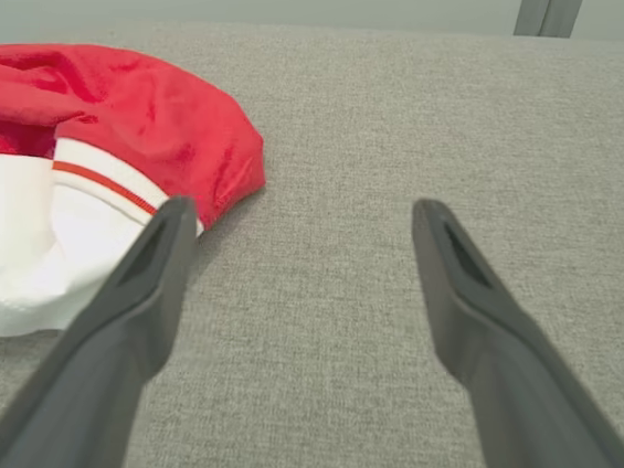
The spot at [241, 195] has a depth from the camera of 23.5 cm.
As far as I can tell, the spot at [254, 276] is 21.8 cm from the camera.
Seen from the camera, of the spot at [332, 150] and the spot at [585, 85] the further one is the spot at [585, 85].
